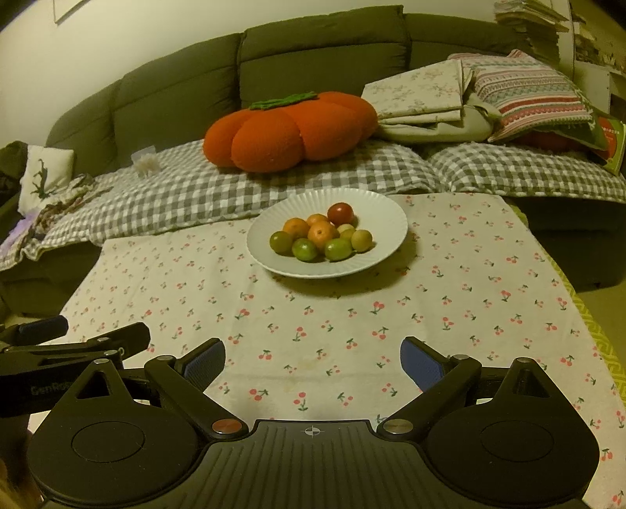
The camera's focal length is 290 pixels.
Input: Give the pixel coordinates of any piled fruits. Not visible? Then just say "can't see it".
Output: (319, 235)
Input: Find the white ridged plate. Give the pixel, then the depth in meters. Not visible? Then just say "can't see it".
Output: (376, 204), 0.413 m
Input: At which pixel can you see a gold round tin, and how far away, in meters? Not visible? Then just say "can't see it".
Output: can't see it
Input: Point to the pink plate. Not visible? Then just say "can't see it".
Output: can't see it
